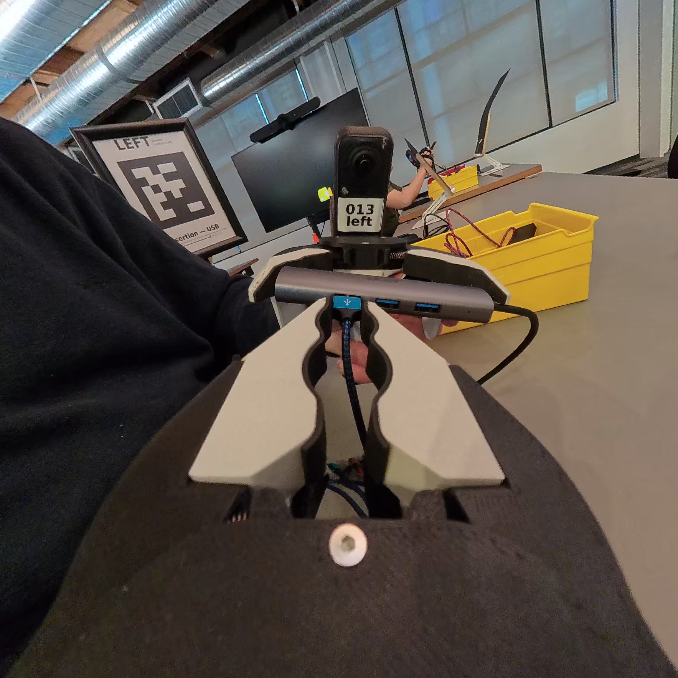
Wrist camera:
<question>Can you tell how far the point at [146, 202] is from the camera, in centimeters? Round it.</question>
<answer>It's about 70 cm away.</answer>
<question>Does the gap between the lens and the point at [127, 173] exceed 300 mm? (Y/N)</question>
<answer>Y</answer>
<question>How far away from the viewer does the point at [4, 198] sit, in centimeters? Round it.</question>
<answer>28 cm.</answer>
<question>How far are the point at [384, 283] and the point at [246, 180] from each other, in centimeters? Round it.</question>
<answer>About 436 cm apart.</answer>
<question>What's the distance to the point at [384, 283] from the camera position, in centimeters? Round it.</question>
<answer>Roughly 16 cm.</answer>
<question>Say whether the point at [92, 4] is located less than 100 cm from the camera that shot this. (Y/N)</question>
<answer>N</answer>
